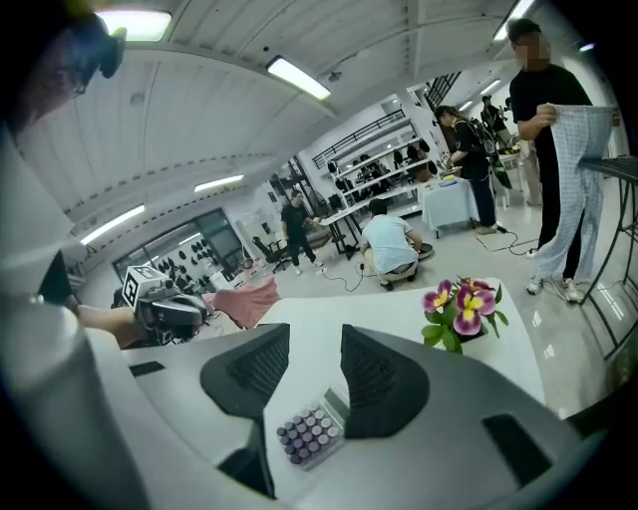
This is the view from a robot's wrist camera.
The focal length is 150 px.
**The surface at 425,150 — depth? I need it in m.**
Approximately 2.079 m.

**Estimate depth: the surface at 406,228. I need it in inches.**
Looks like 52.1 in.

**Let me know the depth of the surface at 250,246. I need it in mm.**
I'd estimate 4873 mm.

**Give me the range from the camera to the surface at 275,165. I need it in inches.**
Approximately 164.1 in.

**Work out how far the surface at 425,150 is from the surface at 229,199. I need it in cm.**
570.9 cm

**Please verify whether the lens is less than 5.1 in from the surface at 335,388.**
No

